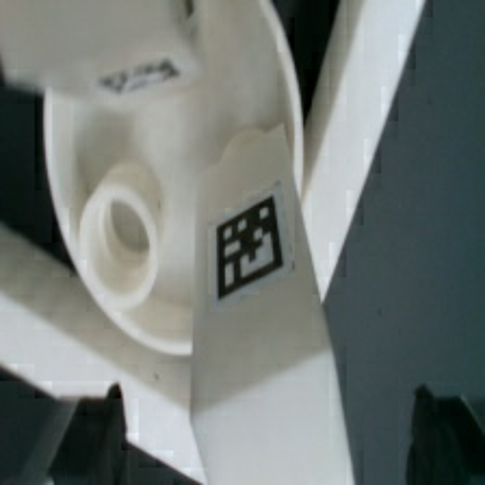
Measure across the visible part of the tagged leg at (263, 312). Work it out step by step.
True size: about 3.6 cm
Endpoints: (195, 324), (318, 303)
Apparent size = sqrt((318 - 195)^2 + (324 - 303)^2) = 125 px
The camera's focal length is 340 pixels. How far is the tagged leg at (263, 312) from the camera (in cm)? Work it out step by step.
Distance = focal length * true size / apparent size = 340 * 3.6 / 125 = 9.8 cm
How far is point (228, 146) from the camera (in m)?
0.16
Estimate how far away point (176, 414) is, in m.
0.16
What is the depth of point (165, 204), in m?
0.16
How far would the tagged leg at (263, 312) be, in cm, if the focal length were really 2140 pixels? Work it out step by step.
Distance = focal length * true size / apparent size = 2140 * 3.6 / 125 = 61.6 cm
